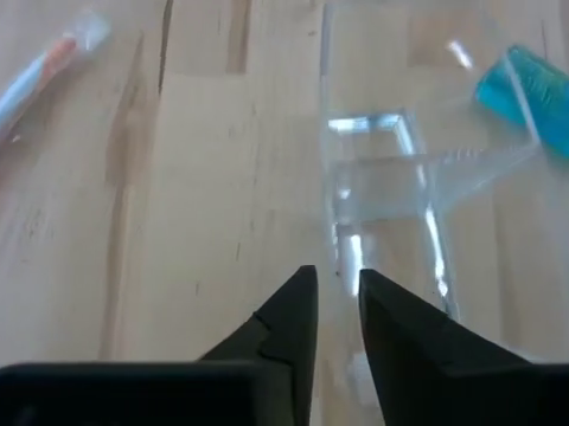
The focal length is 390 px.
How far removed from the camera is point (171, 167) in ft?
0.641

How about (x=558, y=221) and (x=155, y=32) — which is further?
(x=155, y=32)

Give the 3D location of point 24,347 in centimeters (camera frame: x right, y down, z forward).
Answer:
(-11.8, 6.1, 17.7)

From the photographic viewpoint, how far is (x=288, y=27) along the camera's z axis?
0.213 metres

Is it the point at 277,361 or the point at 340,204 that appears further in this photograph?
the point at 340,204

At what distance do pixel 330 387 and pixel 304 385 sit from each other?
0.365 ft

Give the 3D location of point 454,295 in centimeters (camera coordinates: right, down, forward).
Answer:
(8.2, 4.0, 18.0)

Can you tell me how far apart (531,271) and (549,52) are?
0.411 feet

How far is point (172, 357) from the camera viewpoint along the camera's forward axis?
0.176m

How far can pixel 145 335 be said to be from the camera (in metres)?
0.178

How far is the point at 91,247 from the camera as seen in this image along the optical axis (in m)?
0.187

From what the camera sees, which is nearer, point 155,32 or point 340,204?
point 340,204

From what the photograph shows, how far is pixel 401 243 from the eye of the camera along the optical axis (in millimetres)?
186

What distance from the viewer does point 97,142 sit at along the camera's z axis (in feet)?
0.651

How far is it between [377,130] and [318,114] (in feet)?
0.105

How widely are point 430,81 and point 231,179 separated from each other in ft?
0.393

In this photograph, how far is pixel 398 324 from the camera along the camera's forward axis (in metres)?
0.072
